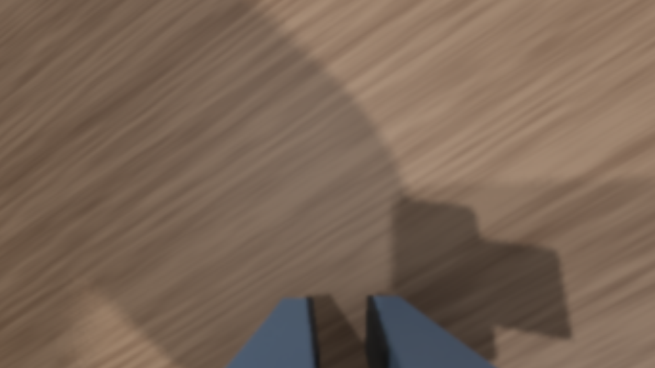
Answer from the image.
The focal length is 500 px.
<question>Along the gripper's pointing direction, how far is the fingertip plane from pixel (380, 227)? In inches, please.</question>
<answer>Approx. 0.4 in.</answer>
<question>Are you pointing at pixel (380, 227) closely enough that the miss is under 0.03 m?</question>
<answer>Yes.</answer>
